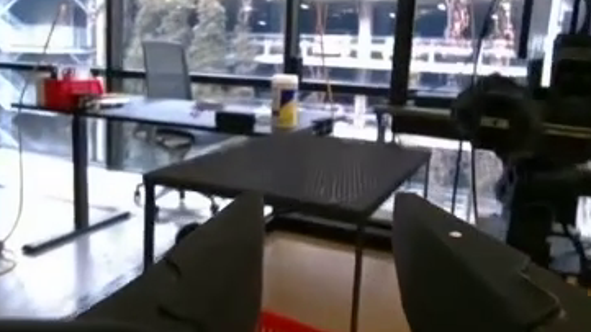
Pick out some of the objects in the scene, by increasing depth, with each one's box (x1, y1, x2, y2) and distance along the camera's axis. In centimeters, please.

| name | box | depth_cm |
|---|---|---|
| red box | [41, 79, 105, 111] | 262.7 |
| gray office chair | [134, 41, 229, 216] | 362.0 |

